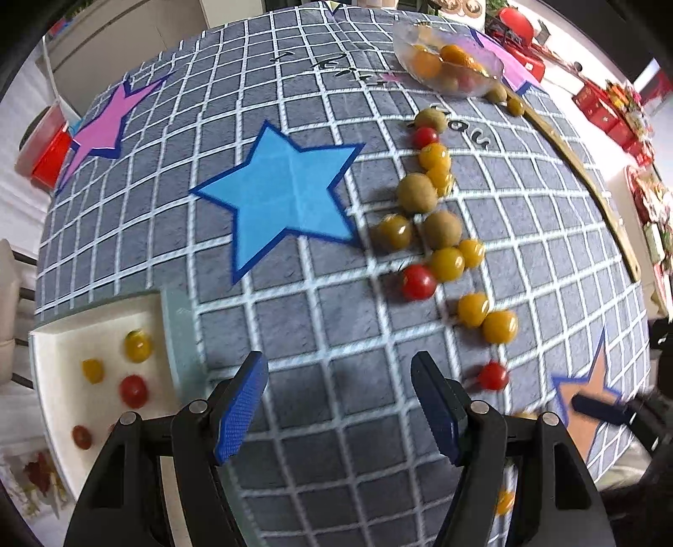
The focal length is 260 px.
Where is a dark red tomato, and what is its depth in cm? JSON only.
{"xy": [134, 394], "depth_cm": 11.7}
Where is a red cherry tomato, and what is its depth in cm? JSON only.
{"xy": [419, 283], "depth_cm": 13.7}
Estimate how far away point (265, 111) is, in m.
0.182
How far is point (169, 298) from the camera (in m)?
0.118
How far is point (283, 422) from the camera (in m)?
0.137
